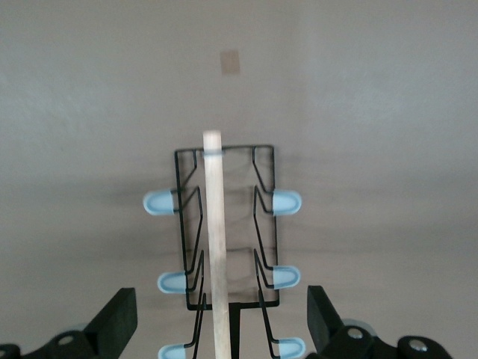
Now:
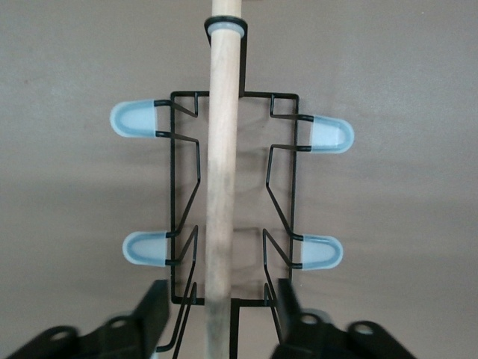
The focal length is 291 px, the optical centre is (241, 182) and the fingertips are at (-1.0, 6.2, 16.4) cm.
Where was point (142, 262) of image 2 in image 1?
[170, 291]
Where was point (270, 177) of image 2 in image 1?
[256, 209]
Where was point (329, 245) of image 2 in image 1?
[291, 272]
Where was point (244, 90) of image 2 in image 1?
[231, 146]
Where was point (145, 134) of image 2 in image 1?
[166, 212]
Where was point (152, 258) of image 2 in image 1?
[177, 288]
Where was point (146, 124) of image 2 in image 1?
[166, 205]
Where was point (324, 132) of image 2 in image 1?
[281, 200]
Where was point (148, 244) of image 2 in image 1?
[173, 280]
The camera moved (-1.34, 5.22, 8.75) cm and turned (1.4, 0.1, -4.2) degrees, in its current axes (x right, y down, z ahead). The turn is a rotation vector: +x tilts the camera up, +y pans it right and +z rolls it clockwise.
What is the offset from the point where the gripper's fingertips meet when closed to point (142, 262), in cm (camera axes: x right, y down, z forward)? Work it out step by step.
In image 1: (170, 291)
Lens distortion: small
Corrected for the turn = (170, 291) rotated by (-1.4, -0.1, 4.2) degrees = (161, 294)
Disparity in y = 294 − 262 = 32 px
Pixels from centre = 294 − 182 = 112 px
Depth = (focal length × move down − pixels from centre × move ahead) / disparity = (291 × 5.22 − 112 × 8.75) / 32 = (1519.02 − 980) / 32 = 539.02 / 32 = 16.8 cm
Right of the camera = (x − centre x) × depth / focal length = (142 − 241) × 16.8 / 291 = -5.7 cm
Down from the camera = (y − centre y) × depth / focal length = (262 − 182) × 16.8 / 291 = 4.6 cm
Offset = (right, down, depth) − fingertips = (-5.7, 4.6, 16.8) − (-1.0, 6.2, 16.4) = (-4.7, -1.6, 0.4) cm
Between the fingers? maybe
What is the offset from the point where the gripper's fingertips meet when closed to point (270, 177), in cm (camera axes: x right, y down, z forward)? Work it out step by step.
In image 1: (256, 209)
Lens distortion: small
Corrected for the turn = (256, 209) rotated by (-1.4, -0.1, 4.2) degrees = (253, 217)
Disparity in y = 217 − 177 = 40 px
Pixels from centre = 217 − 182 = 35 px
Depth = (focal length × move down − pixels from centre × move ahead) / disparity = (291 × 5.22 − 35 × 8.75) / 40 = (1519.02 − 306.25) / 40 = 1212.77 / 40 = 30.3 cm
Right of the camera = (x − centre x) × depth / focal length = (270 − 241) × 30.3 / 291 = 3.0 cm
Down from the camera = (y − centre y) × depth / focal length = (177 − 182) × 30.3 / 291 = -0.5 cm
Offset = (right, down, depth) − fingertips = (3.0, -0.5, 30.3) − (-1.0, 6.2, 16.4) = (4.0, -6.7, 13.9) cm
Between the fingers? no
